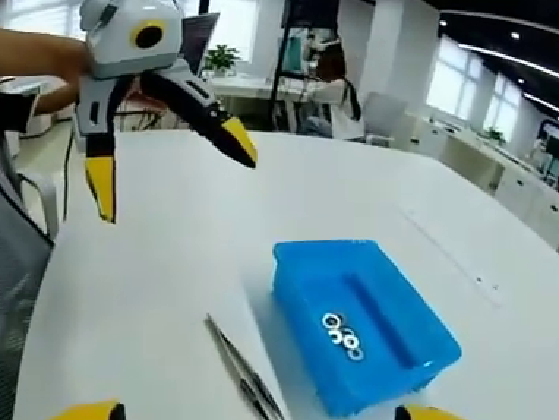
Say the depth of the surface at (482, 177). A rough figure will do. 281 centimetres
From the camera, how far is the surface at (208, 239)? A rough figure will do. 37 centimetres
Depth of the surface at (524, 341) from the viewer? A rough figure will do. 30 centimetres
